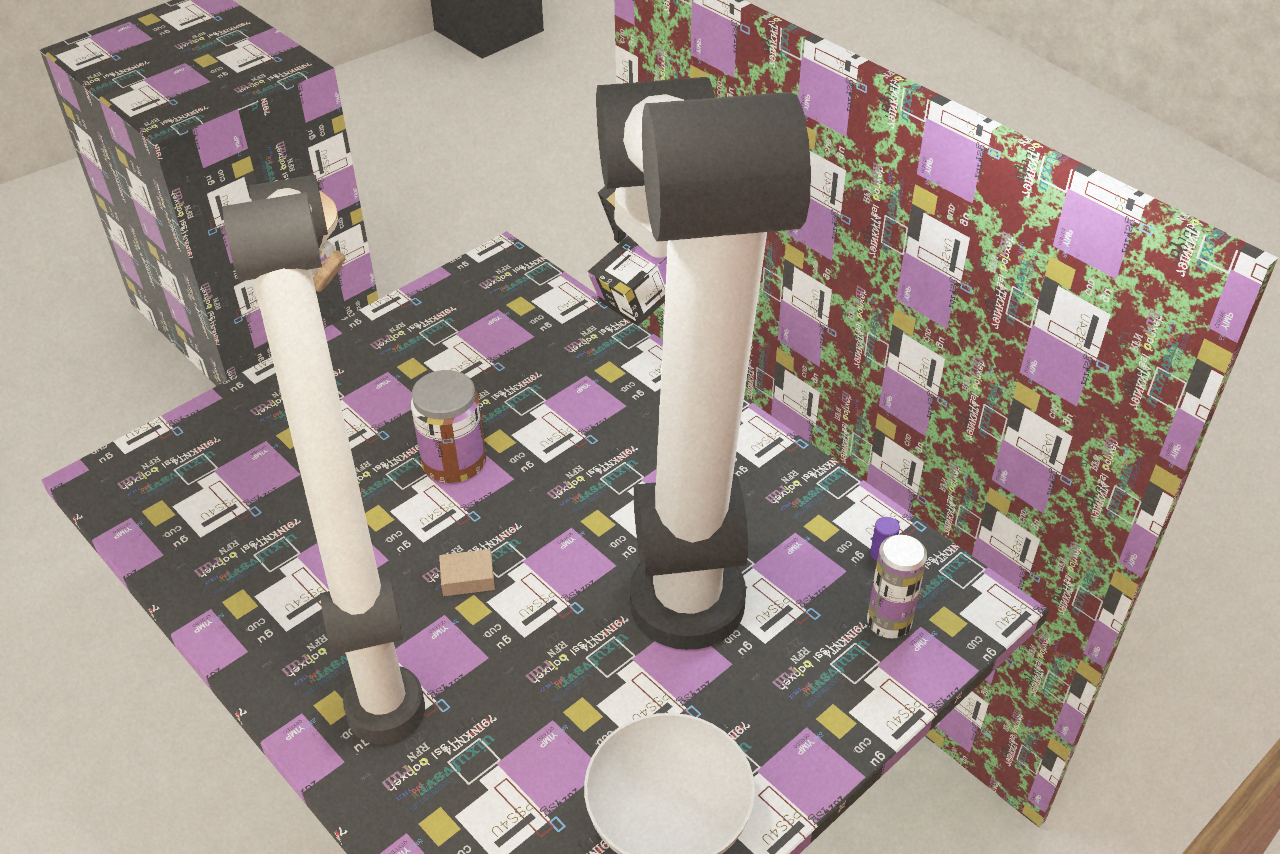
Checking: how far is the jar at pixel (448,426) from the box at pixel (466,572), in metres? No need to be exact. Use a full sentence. The straight-line distance between the jar at pixel (448,426) and the box at pixel (466,572) is 0.2 m.
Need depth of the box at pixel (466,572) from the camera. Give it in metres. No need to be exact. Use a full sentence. The estimated depth of the box at pixel (466,572) from the camera is 1.6 m.
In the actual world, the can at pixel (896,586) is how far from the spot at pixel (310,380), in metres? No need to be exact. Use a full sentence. The real-world distance between the can at pixel (896,586) and the spot at pixel (310,380) is approximately 0.7 m.
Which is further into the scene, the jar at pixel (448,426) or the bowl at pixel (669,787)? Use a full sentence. Comparing how far the jar at pixel (448,426) and the bowl at pixel (669,787) are from the camera, the farther is the jar.
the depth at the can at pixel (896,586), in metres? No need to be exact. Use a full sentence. The can at pixel (896,586) appears at a camera distance of 1.5 m.
